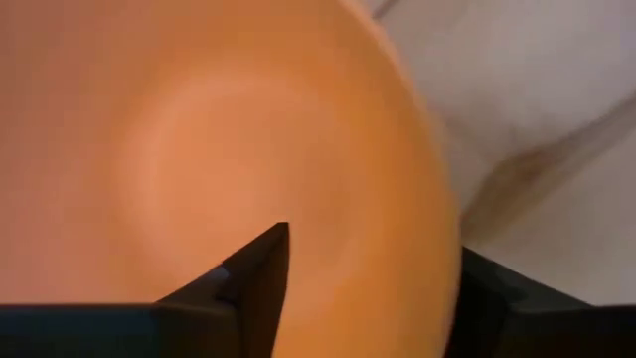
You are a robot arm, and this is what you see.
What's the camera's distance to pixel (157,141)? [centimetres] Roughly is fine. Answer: about 15cm
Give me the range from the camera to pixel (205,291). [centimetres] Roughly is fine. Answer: about 6cm
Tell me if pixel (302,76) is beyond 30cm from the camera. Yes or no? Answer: no
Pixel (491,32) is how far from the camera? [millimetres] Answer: about 116mm
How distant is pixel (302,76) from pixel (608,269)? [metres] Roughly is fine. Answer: about 0.14m
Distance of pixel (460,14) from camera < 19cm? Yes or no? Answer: yes
